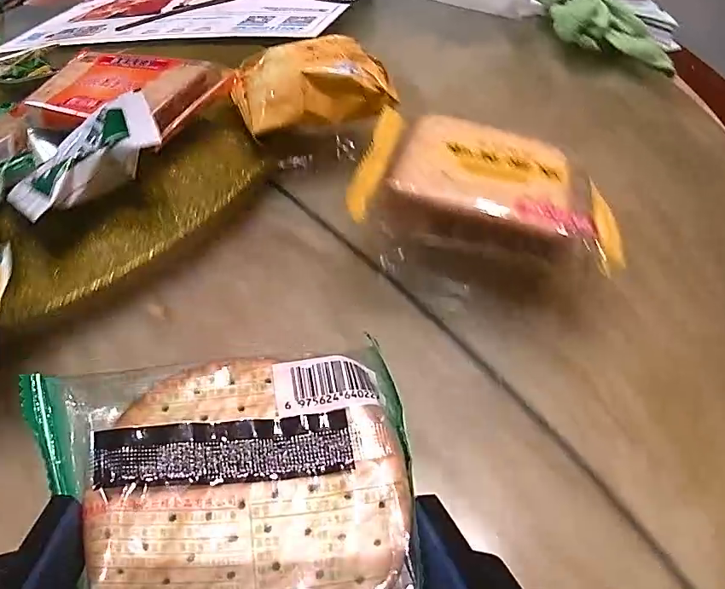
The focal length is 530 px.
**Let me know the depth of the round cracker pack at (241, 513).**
9.6 cm

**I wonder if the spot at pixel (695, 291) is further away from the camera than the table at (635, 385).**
yes

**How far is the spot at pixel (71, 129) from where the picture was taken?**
22.5 cm

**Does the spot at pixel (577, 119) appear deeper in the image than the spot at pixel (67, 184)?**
yes

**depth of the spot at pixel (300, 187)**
24.5 cm

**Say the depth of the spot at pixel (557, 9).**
36.0 cm

